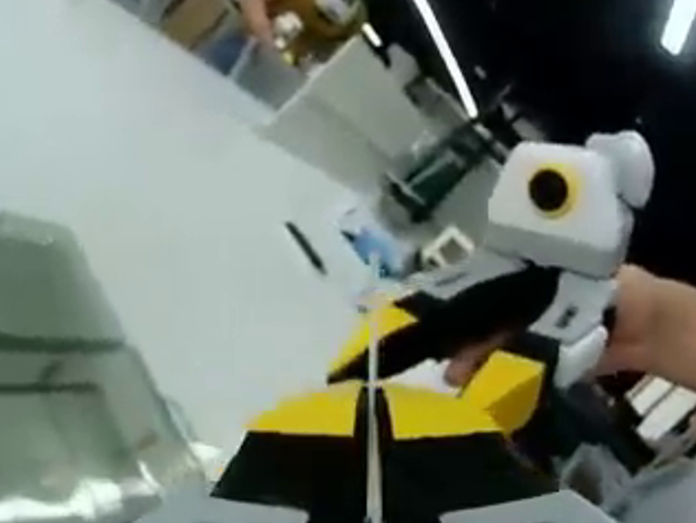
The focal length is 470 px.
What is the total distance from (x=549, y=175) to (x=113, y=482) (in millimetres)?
305

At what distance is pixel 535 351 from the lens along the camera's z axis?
0.574ft

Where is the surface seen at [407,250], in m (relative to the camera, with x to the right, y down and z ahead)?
(0.176, -0.032, 1.384)

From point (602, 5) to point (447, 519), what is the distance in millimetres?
3851

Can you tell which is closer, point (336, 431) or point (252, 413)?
point (336, 431)

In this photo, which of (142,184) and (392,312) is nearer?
(392,312)

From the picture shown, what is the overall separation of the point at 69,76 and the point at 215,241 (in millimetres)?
316

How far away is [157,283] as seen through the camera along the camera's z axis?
1.407 ft

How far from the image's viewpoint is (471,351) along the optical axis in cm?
23.1

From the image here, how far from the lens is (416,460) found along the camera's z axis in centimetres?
7.8

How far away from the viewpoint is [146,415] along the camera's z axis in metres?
0.269

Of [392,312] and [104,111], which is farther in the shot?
[104,111]

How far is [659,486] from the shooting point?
1.798 meters

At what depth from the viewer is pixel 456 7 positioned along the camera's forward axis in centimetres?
476.8

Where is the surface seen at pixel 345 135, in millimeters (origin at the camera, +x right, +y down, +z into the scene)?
(-8, -403, 1470)

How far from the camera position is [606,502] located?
188.1 cm

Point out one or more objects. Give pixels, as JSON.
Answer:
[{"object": "seated person", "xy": [314, 1]}, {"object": "clear guide fixture", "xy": [16, 376]}, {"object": "divider", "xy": [370, 488]}]

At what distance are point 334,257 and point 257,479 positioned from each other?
87.3 centimetres
